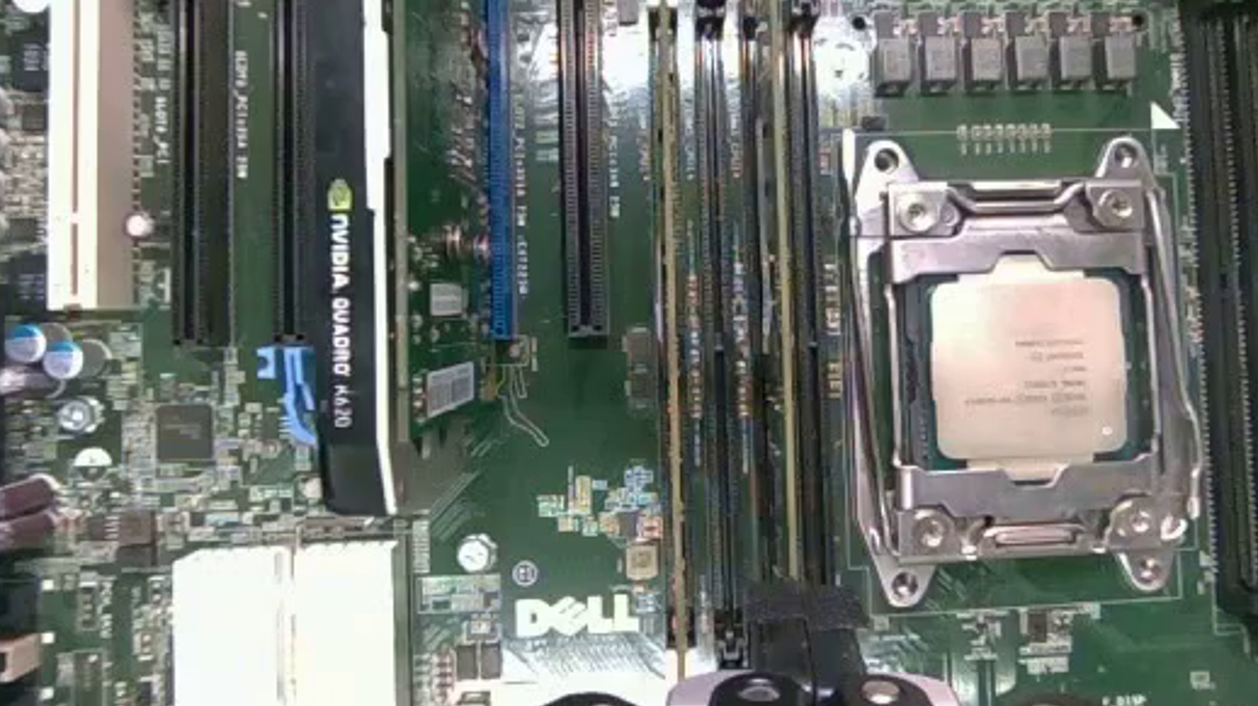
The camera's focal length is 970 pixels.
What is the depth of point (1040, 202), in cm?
21.6
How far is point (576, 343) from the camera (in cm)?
21.2
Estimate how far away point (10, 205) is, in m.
0.201
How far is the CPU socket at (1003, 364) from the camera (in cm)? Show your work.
Real span ~ 7.6 cm
Edge pixels: (847, 371), (1184, 356)
Span in pixels = sqrt((1184 - 847)**2 + (371 - 356)**2) = 337 px
Distance = focal length * real span / span in pixels = 970 * 7.6 / 337 = 21.9 cm
